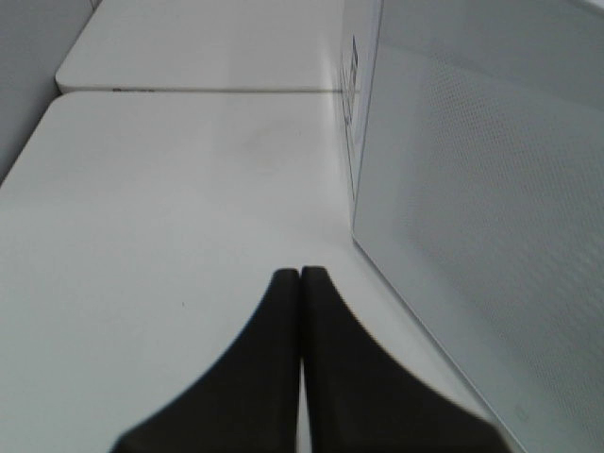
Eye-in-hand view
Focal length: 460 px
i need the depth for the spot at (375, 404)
The camera is 2.5in from the spot at (375, 404).

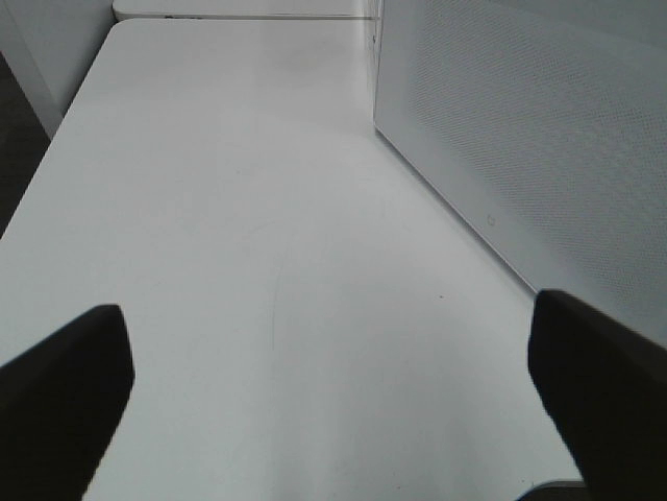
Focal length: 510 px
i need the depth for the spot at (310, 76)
The camera is 24.7in from the spot at (310, 76).

